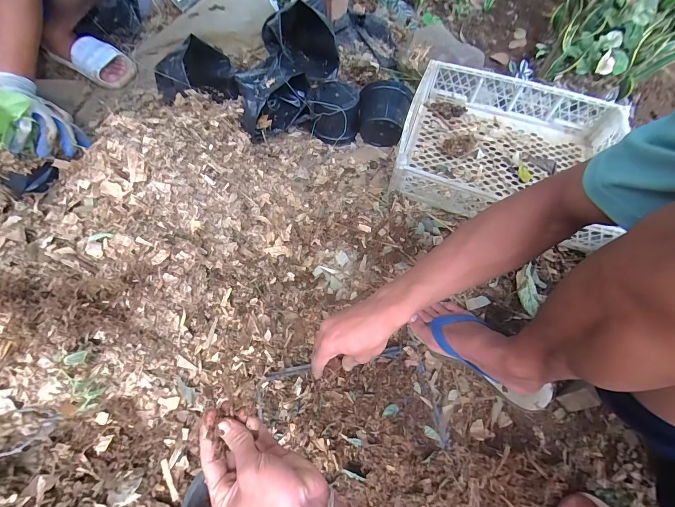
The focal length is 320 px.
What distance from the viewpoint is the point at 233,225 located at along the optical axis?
2.083ft

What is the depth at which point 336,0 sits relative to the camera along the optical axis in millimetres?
981

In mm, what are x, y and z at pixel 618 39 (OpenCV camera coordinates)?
(1201, -916, 1373)

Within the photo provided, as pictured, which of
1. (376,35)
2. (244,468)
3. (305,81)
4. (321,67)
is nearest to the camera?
(244,468)

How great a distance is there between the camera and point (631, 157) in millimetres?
283

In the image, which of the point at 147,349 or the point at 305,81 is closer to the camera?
the point at 147,349

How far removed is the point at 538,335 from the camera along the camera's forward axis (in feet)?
1.239

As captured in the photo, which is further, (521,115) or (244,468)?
(521,115)

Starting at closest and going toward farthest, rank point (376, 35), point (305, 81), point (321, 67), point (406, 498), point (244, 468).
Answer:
1. point (244, 468)
2. point (406, 498)
3. point (305, 81)
4. point (321, 67)
5. point (376, 35)

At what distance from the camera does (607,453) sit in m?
0.534

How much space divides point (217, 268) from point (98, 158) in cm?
29.9

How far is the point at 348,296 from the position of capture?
62.0 centimetres

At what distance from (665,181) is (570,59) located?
59.67 inches

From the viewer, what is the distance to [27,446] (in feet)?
1.307

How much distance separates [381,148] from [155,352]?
27.89 inches

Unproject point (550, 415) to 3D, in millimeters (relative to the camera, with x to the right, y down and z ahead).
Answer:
(376, 285, 566)

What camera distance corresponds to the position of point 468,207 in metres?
0.725

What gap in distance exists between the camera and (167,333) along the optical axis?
504 millimetres

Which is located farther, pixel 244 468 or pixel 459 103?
pixel 459 103

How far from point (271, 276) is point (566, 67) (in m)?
1.542

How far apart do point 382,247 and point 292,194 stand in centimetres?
24.8

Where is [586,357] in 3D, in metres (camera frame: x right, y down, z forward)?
(0.223, 0.093, 0.288)

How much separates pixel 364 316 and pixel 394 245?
27.2 centimetres
